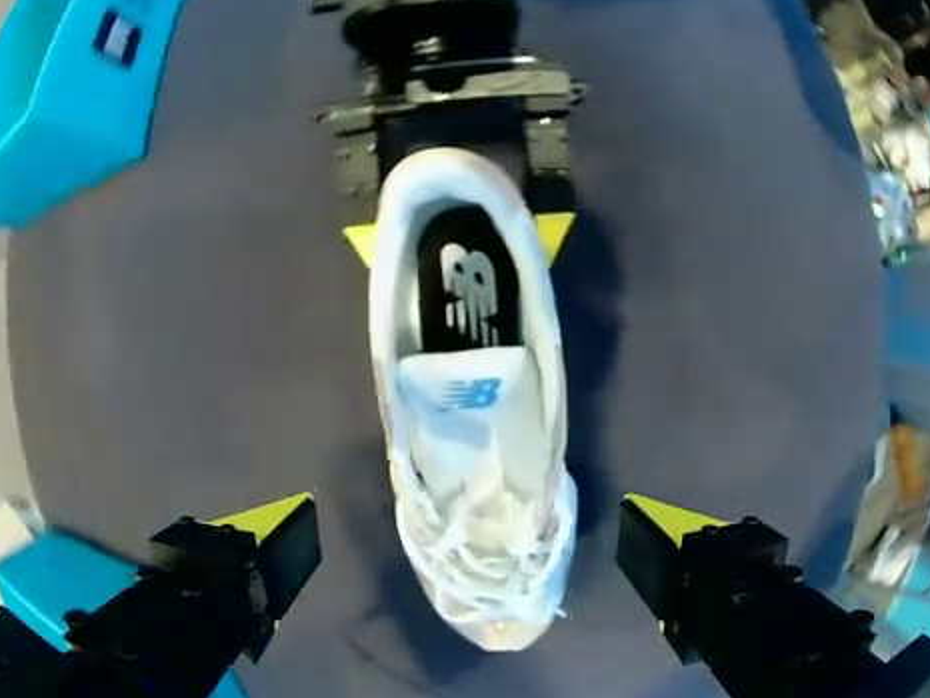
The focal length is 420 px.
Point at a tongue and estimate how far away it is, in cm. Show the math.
Location: (477, 427)
Edges: (409, 429), (542, 417)
Size in pixels = sqrt((542 - 409)^2 + (429 - 417)^2) = 134 px
Actual size: about 5.5 cm
Depth = focal length * actual size / size in pixels = 420 * 5.5 / 134 = 17.2 cm
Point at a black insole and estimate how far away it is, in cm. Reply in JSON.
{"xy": [467, 281], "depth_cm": 22.4}
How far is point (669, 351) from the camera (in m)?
0.255
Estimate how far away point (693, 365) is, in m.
0.254
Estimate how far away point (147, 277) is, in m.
0.274
